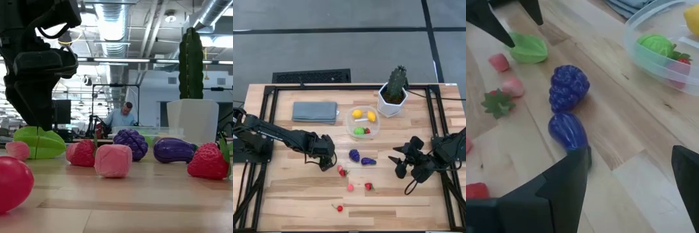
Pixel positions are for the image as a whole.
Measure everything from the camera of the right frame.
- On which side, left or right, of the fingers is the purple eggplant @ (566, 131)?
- Left
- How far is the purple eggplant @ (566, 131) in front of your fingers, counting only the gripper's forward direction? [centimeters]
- 10.8 cm
